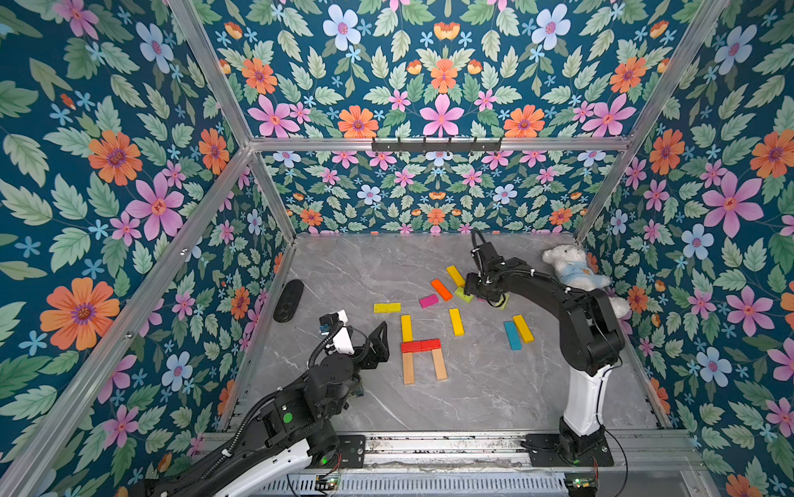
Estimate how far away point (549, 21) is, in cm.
72.0
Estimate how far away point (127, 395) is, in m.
0.589
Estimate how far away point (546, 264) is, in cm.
109.4
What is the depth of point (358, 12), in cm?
70.5
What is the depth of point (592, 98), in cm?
85.9
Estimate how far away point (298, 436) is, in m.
0.509
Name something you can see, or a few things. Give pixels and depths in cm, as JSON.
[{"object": "long orange block", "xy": [436, 283], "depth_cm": 107.4}, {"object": "teal blue block", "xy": [515, 342], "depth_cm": 94.0}, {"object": "metal base rail", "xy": [644, 450], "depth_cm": 76.5}, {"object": "black oval case", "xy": [290, 298], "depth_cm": 100.6}, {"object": "left aluminium frame bar", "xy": [82, 388], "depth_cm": 47.6}, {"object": "horizontal aluminium frame bar", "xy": [253, 144], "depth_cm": 95.1}]
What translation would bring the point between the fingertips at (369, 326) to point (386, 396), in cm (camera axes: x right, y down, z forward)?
2.4, 22.2, 13.0
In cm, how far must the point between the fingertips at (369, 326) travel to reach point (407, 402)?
27.5
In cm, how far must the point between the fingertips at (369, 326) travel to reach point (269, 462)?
32.0
